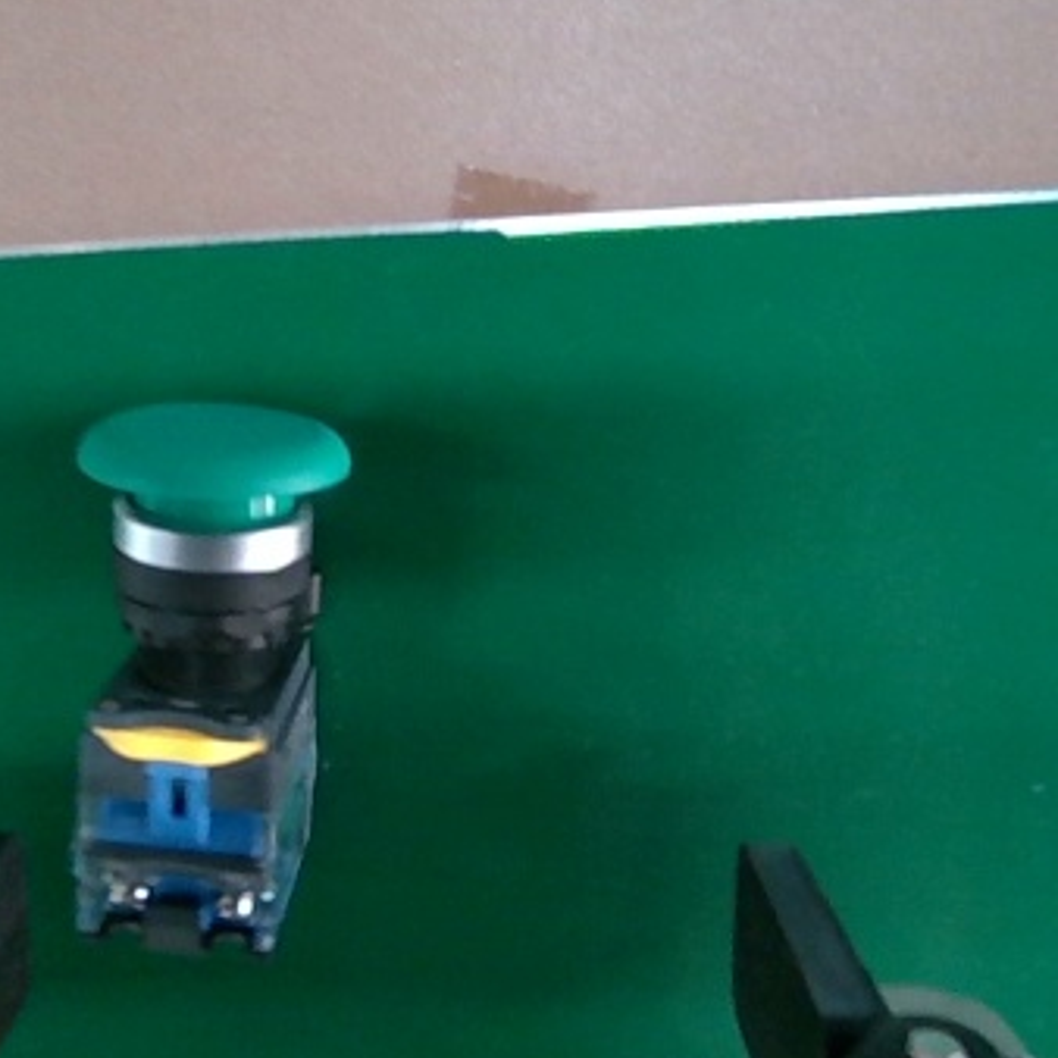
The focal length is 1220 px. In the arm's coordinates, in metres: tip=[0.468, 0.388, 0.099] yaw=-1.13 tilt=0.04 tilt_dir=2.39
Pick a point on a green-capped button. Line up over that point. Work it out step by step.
Green-capped button: pixel (208, 467)
Where the gripper would land: (412, 767)
Gap right in the picture ≈ -0.024 m
Gap up in the picture ≈ 0.055 m
Picture right, in the arm's axes = (cos(yaw), sin(yaw)) = (cos(-1.13), sin(-1.13)) = (0.427, -0.904)
Picture up, in the arm's axes = (-sin(yaw), cos(yaw)) = (0.904, 0.427)
Move = gap right · picture right + gap up · picture up = -0.024 · (0.427, -0.904) + 0.055 · (0.904, 0.427) = (0.039, 0.045) m
New position = tip + move = (0.468, 0.388) + (0.039, 0.045) = (0.507, 0.433) m
Length of the move = √(0.039² + 0.045²) = 0.060 m
Lined up before moving (within 0.02 m)? 0.060 ≥ 0.02, so no
